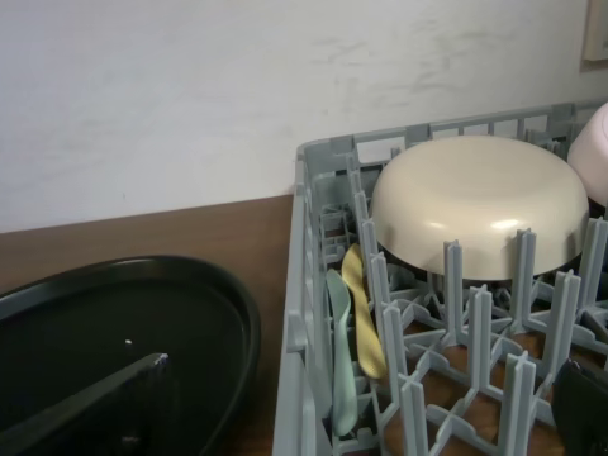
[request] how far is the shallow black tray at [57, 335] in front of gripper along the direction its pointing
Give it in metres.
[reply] 0.238 metres
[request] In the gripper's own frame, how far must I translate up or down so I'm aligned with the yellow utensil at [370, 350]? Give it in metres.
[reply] down 0.130 metres
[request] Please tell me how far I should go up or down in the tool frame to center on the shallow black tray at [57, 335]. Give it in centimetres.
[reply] down 18.5 centimetres
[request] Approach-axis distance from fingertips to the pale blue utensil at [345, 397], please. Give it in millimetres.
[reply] 120 millimetres
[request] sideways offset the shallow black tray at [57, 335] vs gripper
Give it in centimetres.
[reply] left 29.6 centimetres
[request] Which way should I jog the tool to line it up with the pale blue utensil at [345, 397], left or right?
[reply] left
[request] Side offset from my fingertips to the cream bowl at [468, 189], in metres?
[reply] right 0.083 metres
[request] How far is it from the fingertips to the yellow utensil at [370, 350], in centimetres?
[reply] 20.4 centimetres
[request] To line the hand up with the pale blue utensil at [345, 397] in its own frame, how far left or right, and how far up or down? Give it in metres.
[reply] left 0.013 metres; down 0.136 metres
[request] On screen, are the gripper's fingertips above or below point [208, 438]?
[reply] above
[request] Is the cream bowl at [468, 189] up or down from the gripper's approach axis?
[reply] down
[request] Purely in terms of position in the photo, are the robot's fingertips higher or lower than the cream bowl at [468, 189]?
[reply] lower
